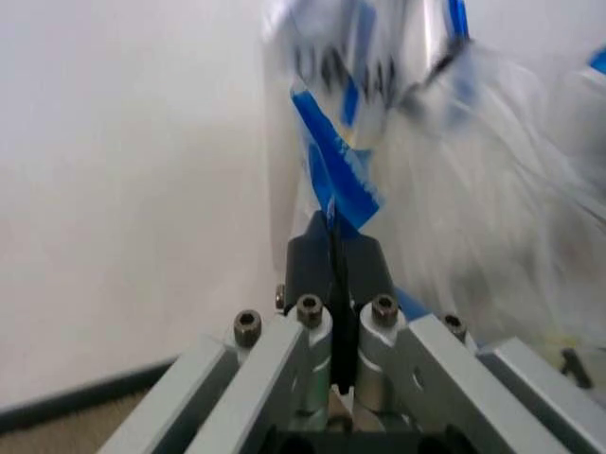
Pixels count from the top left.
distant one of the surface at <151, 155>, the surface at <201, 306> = surface at <201, 306>
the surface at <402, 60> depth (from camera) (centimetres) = 34
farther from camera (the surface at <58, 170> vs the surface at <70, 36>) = surface at <58, 170>
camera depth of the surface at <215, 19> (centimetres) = 33
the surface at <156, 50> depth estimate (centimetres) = 33
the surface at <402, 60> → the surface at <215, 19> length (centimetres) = 21
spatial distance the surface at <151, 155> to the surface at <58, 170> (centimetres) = 10
